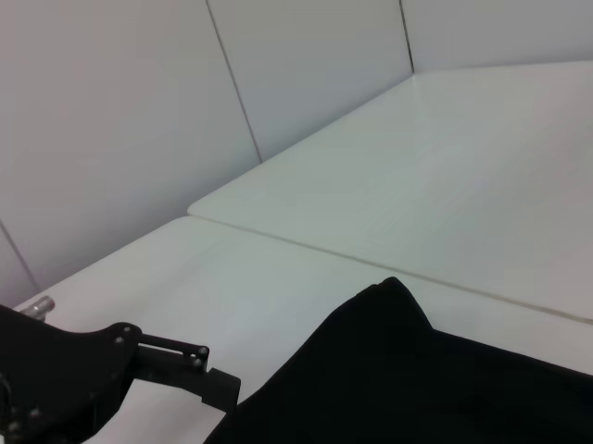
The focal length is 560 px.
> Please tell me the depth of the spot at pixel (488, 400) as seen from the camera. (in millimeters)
356
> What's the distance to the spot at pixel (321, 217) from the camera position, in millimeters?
680
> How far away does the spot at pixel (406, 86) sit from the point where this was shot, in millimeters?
1087
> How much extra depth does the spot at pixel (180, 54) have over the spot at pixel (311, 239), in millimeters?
217
